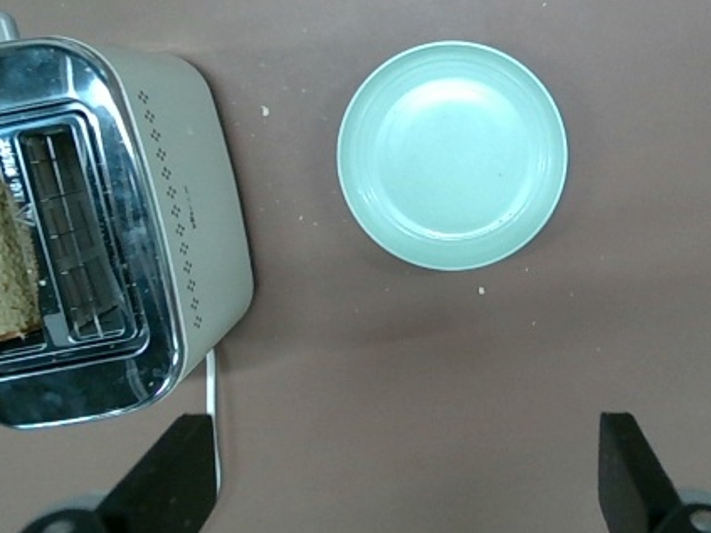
Left or right: which way must the jaws travel to line up with the plate at x=451, y=140? Reply in plain English. That's right.
I'd like to know the vertical offset, gripper frame, from my fingers' line to the plate at x=451, y=140. Reply in plain English. Jog 6.1 cm up.
How far left/right must the TCP travel to sit in line with the toaster at x=103, y=140? Reply in plain English. Looks like 20.6 cm left.
Question for the scene: gripper goes 40 cm ahead in its facing direction — is the toaster at x=103, y=140 still beyond it? (Y/N) N
How far back from the lens is the plate at x=451, y=140? Reply in plain English. About 58.0 cm.
